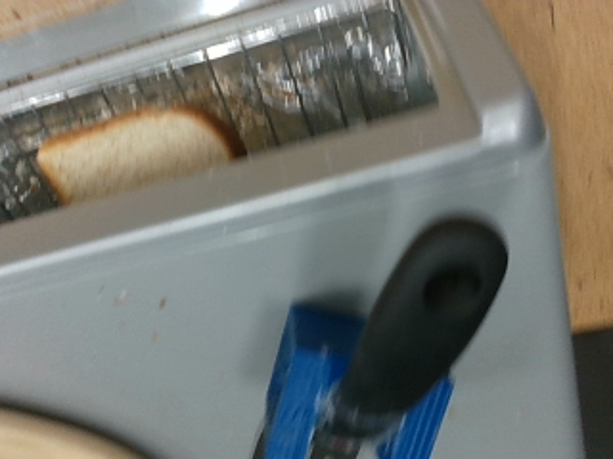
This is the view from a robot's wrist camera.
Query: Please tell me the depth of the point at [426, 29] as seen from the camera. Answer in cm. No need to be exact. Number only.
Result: 22
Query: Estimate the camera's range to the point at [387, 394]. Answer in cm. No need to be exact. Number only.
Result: 16
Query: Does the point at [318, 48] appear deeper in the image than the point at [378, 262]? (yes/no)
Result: yes
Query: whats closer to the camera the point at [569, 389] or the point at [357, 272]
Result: point at [357, 272]
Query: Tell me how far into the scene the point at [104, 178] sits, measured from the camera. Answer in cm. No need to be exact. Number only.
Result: 29
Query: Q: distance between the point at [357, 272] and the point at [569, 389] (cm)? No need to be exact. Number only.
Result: 11
